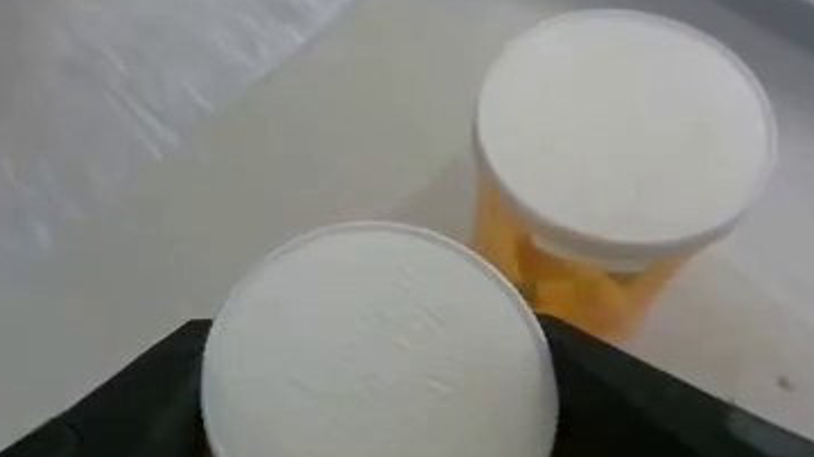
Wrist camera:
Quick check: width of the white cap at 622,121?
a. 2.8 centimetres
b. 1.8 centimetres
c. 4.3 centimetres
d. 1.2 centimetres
c
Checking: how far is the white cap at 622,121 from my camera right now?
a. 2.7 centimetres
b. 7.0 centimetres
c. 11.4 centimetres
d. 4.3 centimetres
c
